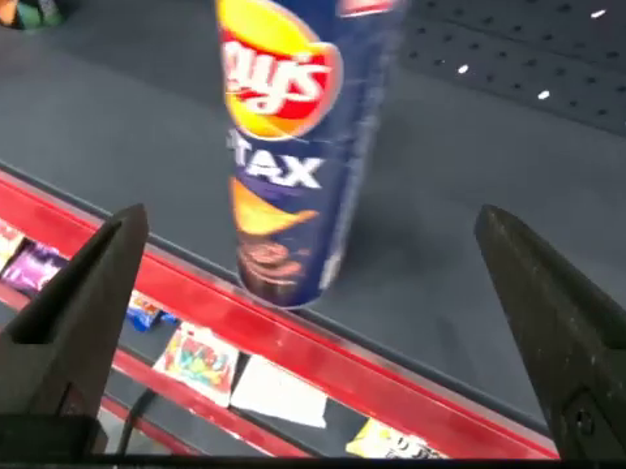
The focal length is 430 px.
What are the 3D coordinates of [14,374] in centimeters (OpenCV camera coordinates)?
(-5.0, 2.3, 6.8)

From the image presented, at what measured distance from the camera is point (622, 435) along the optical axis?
0.243ft

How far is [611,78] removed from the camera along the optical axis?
38.4 centimetres

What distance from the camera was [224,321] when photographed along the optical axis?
0.277 m

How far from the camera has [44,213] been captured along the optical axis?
0.297 metres

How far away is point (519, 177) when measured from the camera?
0.361 meters

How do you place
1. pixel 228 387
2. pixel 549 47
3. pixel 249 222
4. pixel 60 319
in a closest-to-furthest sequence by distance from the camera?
pixel 60 319, pixel 249 222, pixel 549 47, pixel 228 387

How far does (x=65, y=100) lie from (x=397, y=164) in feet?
0.952

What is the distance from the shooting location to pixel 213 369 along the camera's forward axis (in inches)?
24.72

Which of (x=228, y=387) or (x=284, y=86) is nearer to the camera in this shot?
(x=284, y=86)

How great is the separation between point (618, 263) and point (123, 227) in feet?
1.110

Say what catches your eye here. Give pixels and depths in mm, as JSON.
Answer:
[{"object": "blue chip can", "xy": [283, 143], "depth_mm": 134}]

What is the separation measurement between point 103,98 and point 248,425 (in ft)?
1.575

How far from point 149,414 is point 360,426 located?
1.851 feet

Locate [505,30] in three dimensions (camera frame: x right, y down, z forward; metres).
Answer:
(0.167, -0.178, 0.389)

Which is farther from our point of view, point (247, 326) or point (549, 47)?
point (549, 47)

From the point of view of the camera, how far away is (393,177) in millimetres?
344

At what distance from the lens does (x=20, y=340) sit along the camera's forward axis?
7.5 cm
